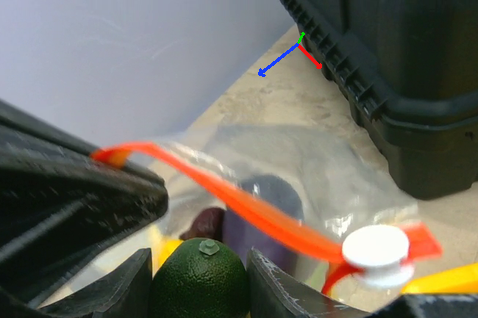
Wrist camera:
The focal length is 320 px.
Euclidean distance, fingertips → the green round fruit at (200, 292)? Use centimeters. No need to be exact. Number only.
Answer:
3
